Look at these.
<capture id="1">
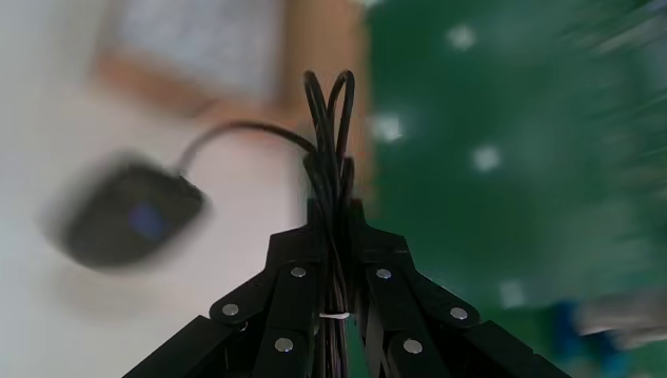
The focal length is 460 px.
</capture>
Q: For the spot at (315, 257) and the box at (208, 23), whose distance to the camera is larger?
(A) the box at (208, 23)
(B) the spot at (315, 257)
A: A
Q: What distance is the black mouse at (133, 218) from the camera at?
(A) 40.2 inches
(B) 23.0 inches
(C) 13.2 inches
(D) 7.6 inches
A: C
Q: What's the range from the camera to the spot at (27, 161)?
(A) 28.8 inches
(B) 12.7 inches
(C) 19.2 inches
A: B
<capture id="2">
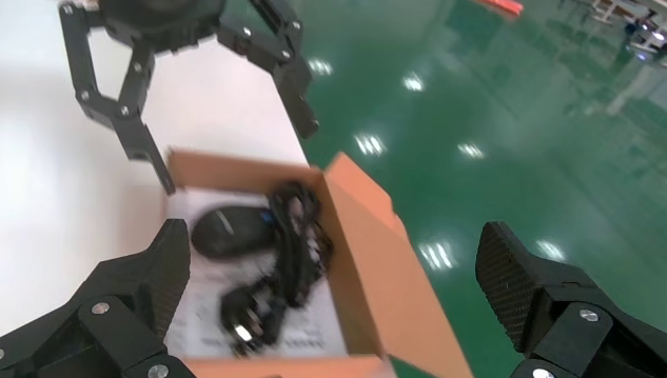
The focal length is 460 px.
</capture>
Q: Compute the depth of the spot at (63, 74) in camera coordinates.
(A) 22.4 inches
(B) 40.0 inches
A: A
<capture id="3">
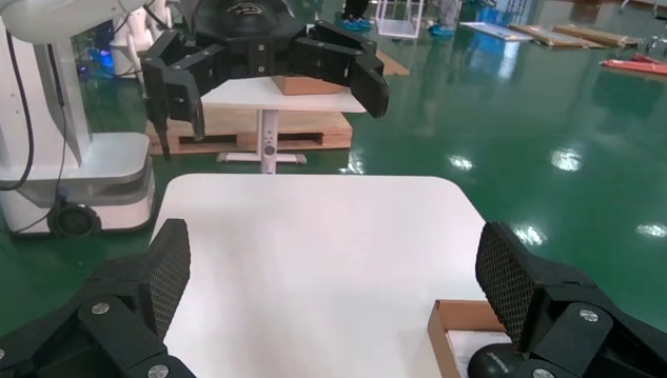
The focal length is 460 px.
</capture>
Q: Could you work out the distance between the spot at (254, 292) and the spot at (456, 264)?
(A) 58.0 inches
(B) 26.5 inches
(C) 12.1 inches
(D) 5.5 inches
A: C
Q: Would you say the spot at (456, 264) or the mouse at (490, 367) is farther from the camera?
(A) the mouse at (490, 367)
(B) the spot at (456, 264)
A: B
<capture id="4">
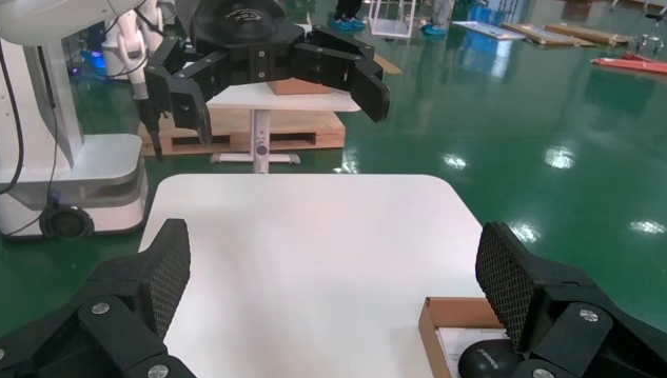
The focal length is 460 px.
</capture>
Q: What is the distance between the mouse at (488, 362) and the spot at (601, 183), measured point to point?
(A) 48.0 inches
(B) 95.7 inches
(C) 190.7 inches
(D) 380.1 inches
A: B
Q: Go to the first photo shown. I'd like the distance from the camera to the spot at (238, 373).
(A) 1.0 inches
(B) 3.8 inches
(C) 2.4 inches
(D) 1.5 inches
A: B
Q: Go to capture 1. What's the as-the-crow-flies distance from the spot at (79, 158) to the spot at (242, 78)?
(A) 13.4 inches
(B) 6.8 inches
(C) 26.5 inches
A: B
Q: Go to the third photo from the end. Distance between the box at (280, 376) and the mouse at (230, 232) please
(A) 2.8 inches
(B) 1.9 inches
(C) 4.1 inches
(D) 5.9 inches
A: D
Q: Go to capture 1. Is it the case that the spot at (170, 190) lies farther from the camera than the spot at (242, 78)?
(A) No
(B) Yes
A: A
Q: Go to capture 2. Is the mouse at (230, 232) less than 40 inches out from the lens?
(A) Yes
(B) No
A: A
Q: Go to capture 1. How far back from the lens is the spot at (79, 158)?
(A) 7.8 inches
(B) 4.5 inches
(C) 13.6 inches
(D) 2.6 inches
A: C
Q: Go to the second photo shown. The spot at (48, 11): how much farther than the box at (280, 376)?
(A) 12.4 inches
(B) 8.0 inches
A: A
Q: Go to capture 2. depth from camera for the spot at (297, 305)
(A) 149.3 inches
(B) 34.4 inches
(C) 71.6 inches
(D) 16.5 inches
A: D
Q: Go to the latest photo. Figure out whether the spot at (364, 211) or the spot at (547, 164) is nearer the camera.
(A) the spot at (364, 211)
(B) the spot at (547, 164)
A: A
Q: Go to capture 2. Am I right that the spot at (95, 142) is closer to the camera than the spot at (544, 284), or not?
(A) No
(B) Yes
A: A
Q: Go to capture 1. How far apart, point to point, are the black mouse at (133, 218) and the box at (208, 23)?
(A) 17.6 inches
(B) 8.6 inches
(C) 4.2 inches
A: B
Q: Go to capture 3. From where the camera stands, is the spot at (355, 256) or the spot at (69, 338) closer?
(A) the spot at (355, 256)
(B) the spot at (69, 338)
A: B
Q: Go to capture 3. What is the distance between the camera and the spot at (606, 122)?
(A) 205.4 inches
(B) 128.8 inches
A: B
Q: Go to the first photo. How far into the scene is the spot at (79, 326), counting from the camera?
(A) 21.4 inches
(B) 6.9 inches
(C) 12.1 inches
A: C
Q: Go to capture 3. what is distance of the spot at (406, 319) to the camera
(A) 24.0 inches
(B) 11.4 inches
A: A
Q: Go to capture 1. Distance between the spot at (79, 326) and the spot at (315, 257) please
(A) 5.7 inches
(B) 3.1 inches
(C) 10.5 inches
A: C
